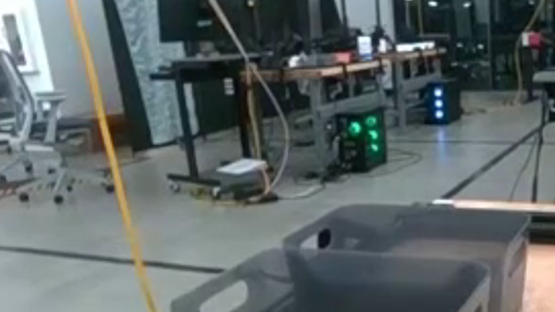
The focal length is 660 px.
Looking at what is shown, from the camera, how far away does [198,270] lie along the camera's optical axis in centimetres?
294.8

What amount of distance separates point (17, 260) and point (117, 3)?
204.2 cm

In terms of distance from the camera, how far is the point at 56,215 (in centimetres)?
447.2

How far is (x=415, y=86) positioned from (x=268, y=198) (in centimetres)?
171.8

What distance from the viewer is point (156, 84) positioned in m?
4.961

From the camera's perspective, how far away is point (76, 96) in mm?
5574

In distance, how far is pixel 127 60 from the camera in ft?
16.252

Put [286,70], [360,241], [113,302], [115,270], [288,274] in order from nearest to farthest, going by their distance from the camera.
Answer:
[288,274], [360,241], [113,302], [115,270], [286,70]

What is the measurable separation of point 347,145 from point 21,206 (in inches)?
85.38

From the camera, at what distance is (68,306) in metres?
2.868

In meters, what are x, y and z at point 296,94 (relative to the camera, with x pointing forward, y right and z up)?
(4.685, 0.152, 0.410)

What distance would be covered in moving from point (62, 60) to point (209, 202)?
2.095m

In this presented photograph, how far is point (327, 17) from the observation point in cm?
489.4

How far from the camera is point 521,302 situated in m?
0.551

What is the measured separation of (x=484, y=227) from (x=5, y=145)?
5.335 meters

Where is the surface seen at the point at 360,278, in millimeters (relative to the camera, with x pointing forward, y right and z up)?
(517, 65, -96)

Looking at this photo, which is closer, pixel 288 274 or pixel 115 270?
pixel 288 274

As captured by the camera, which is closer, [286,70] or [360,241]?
[360,241]

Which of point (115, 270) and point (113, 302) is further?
point (115, 270)

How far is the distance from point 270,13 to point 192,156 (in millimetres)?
1052

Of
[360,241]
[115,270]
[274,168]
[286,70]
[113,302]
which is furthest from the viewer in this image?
[274,168]

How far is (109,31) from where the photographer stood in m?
5.200

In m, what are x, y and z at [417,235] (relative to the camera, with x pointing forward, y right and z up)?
(0.615, 0.132, -0.074)
